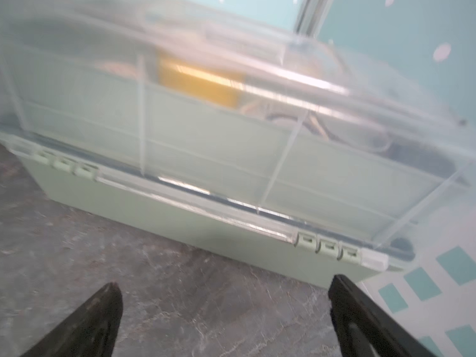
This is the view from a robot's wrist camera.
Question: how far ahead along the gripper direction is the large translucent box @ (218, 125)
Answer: 3.9 in

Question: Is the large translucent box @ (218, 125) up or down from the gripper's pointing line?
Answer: up

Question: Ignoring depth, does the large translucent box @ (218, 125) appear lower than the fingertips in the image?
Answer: no

